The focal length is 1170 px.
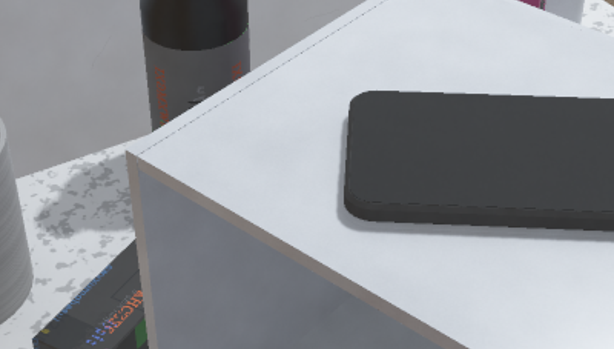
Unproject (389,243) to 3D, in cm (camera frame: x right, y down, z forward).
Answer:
(2.7, 2.3, 39.2)

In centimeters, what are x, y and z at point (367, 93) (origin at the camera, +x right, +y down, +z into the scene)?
(2.3, -3.1, 44.8)

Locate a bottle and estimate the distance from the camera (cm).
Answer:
(192, 17), 62.4 cm

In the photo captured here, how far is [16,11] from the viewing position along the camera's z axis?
0.879 m

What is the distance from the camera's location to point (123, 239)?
2.156 feet

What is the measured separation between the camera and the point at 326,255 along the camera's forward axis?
1.271ft

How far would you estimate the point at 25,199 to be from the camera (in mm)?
685

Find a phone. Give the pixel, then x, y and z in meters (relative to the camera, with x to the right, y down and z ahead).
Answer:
(554,163), at (0.087, -0.004, 0.413)

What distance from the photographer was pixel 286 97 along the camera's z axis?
1.509 feet

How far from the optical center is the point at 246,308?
0.535 meters

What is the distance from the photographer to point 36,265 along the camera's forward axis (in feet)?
2.101

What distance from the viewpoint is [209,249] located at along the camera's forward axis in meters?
0.492
